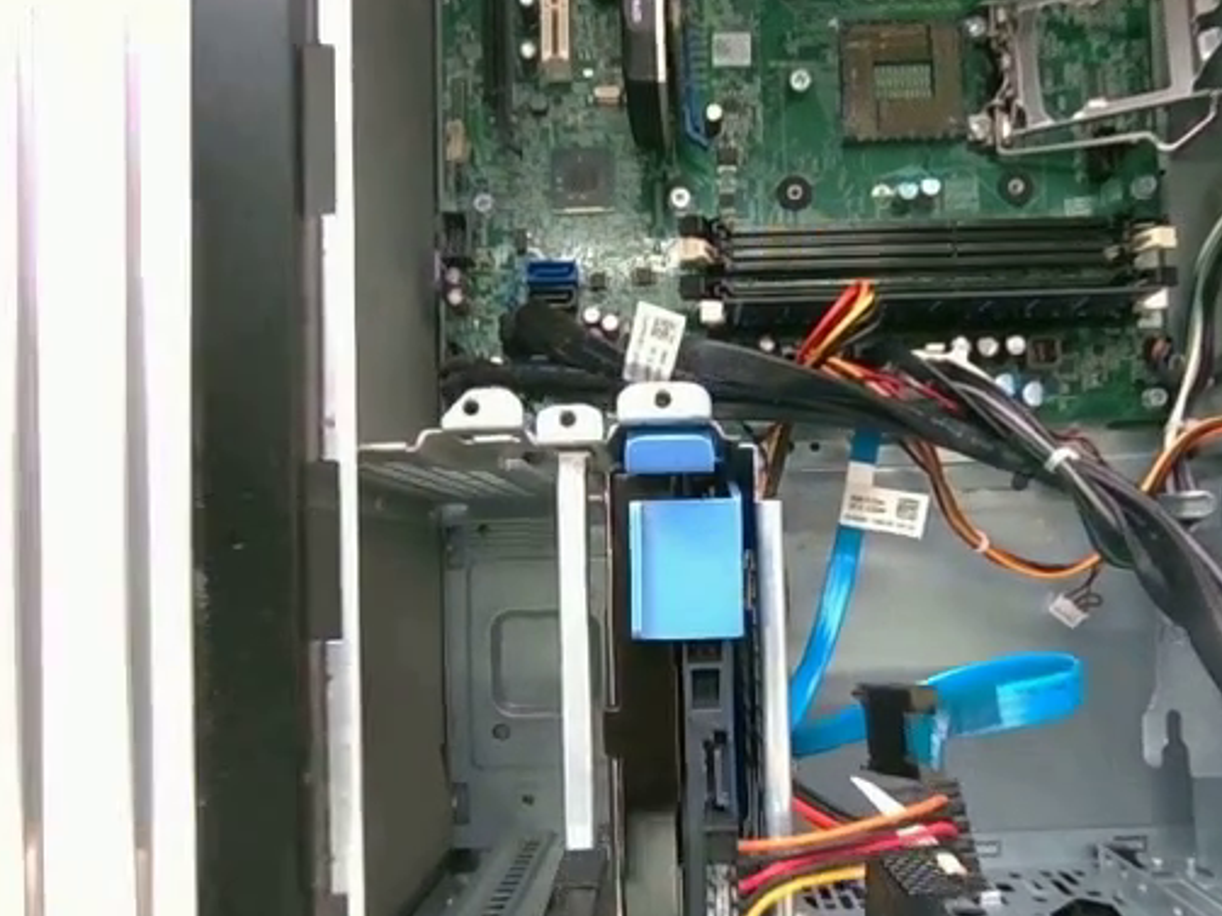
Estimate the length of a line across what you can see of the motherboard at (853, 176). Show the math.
True span ≈ 24.2 cm
Edge pixels: (443, 176), (1160, 176)
Apparent span = 1160 - 443 = 717 px
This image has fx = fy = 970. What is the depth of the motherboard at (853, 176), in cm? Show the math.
Distance from the camera = focal length × true span / apparent span = 970 × 24.2 / 717 = 32.7 cm
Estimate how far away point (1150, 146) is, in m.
0.32
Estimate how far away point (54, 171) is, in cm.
34.5
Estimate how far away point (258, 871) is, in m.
0.16
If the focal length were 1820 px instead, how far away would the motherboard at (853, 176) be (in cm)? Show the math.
Distance from the camera = focal length × true span / apparent span = 1820 × 24.2 / 717 = 61.4 cm
